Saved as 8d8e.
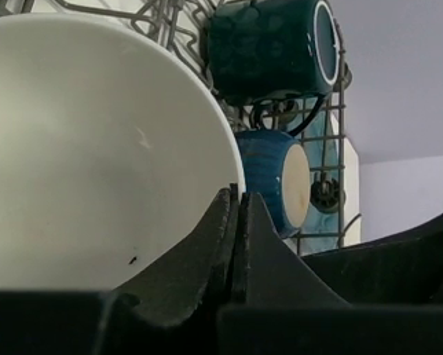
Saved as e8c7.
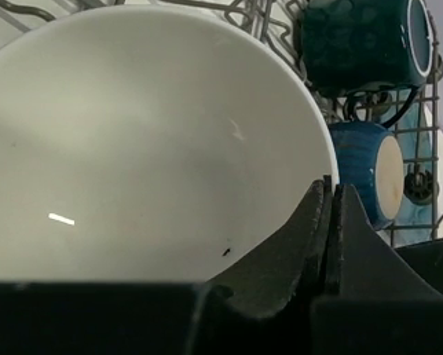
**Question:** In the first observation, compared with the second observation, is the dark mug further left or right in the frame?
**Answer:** Left.

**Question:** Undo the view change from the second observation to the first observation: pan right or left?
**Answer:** Left.

